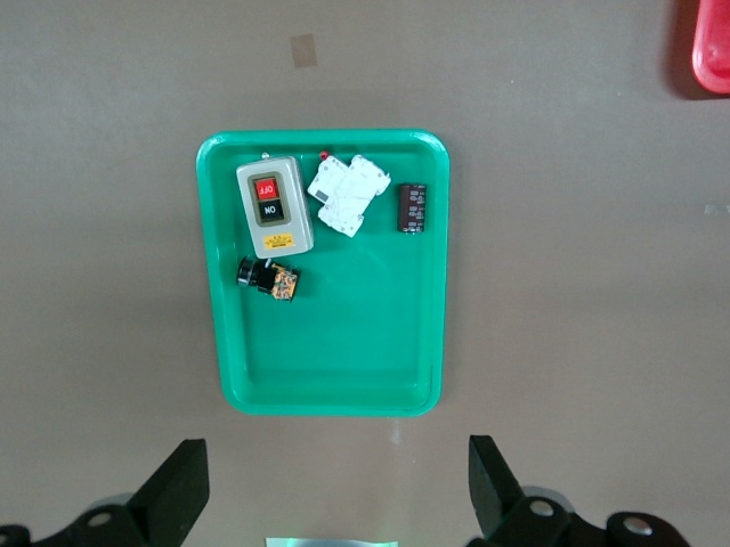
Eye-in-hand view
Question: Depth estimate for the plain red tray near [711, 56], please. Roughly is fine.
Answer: Its depth is about 43 cm.

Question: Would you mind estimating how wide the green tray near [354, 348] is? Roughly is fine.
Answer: About 26 cm across.

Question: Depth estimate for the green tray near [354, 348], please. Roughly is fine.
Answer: 54 cm from the camera.

